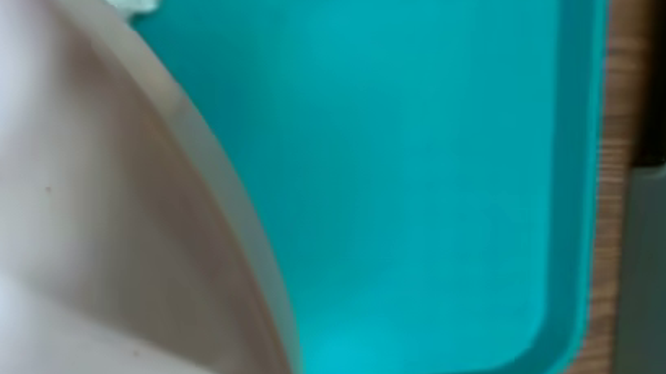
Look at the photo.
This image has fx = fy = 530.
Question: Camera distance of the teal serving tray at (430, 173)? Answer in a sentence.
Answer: Relative to the camera, the teal serving tray at (430, 173) sits at a depth of 0.27 m.

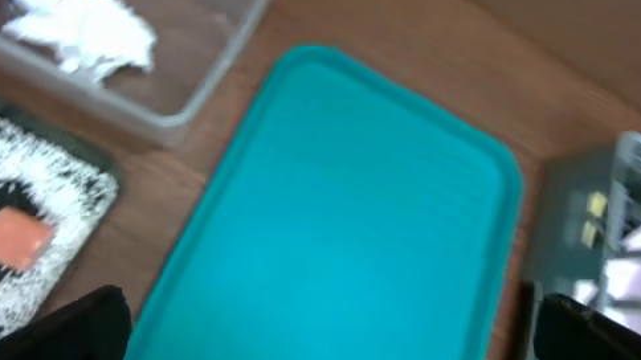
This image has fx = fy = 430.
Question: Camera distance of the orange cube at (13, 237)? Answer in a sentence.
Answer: Relative to the camera, the orange cube at (13, 237) sits at a depth of 0.32 m.

